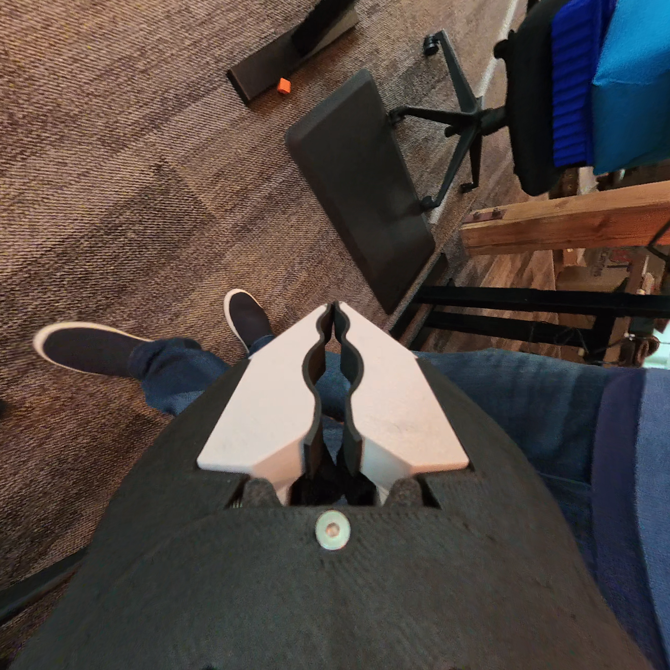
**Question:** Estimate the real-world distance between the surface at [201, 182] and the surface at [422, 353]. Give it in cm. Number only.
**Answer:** 72.2

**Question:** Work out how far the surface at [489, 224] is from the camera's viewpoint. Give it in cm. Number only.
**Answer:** 148.9

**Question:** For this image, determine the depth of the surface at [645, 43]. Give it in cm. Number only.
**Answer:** 67.7

